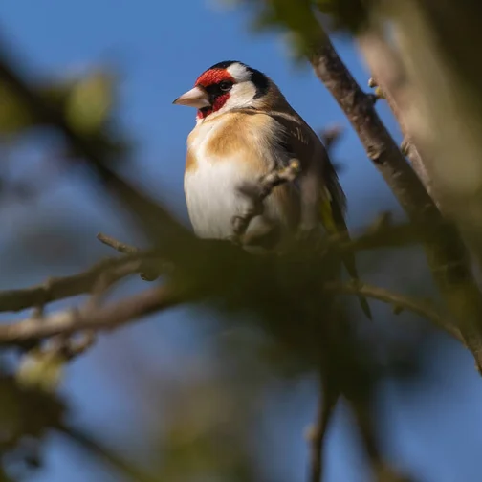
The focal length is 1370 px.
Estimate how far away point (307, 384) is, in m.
0.235
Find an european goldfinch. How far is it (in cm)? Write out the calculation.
Position in the image: (250, 155)
Edge pixels: (198, 78), (368, 316)
Size in pixels = √((368 - 198)² + (316 - 78)²) = 292 px
Actual size ≈ 9.8 cm
Distance = focal length × actual size / size in pixels = 1370 × 9.8 / 292 = 46.0 cm
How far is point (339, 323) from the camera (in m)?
0.234
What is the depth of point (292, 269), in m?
0.233
